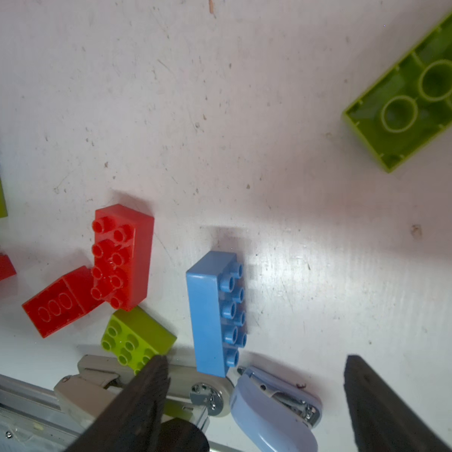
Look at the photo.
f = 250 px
Question: Along the direction of approach, how far does the light blue rectangular plastic brick near [214, 313] lie ahead of the tips?
Answer: 4.6 cm.

Question: For the light blue rectangular plastic brick near [214, 313], what's the left/right correction for the gripper?
Answer: Left by 2.1 cm.

